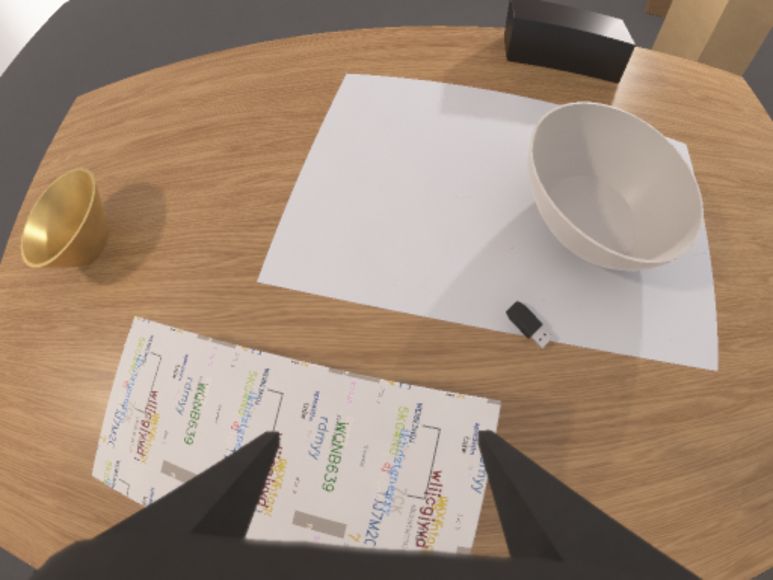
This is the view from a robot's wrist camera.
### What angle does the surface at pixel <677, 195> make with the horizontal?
about 70°

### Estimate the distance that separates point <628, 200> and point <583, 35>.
about 0.199 m

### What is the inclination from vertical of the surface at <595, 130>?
about 22°

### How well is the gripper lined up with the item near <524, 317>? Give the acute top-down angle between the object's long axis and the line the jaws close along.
about 51°

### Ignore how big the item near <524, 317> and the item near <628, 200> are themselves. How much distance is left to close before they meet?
about 0.054 m

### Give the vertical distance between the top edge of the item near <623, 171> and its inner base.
about 0.063 m

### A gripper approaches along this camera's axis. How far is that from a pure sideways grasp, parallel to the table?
about 68°

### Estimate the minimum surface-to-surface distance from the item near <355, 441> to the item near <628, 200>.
about 0.116 m

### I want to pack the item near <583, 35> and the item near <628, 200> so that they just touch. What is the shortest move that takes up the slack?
about 0.137 m

